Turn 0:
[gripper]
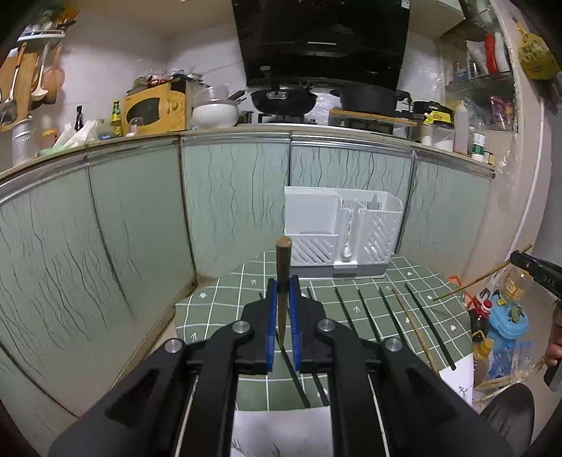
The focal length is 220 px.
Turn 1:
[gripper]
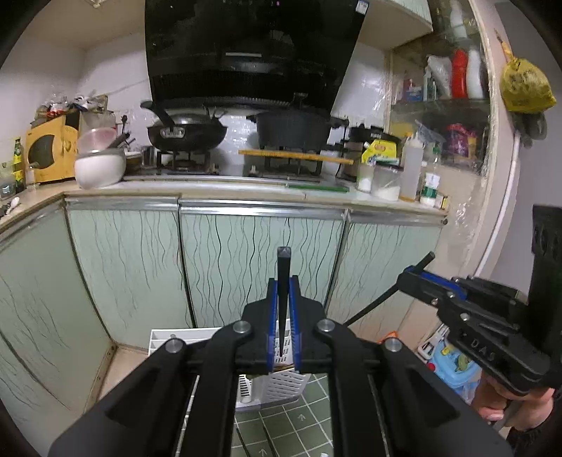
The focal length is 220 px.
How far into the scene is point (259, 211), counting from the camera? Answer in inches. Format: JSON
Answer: {"estimate_in": 21.4}
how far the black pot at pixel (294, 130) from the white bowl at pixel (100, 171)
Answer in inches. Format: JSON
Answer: {"estimate_in": 25.1}
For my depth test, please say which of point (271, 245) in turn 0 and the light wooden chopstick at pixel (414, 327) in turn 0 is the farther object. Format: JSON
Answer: {"estimate": "point (271, 245) in turn 0"}
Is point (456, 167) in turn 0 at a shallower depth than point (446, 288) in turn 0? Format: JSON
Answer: {"estimate": false}
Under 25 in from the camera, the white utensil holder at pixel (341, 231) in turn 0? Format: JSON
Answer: {"estimate": true}
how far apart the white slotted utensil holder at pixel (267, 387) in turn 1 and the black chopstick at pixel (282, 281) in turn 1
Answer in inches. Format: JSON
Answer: {"estimate_in": 10.3}
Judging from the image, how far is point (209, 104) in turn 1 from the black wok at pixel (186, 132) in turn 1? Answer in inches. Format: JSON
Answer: {"estimate_in": 15.8}
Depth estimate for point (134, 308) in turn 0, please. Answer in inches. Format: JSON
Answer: {"estimate_in": 23.3}
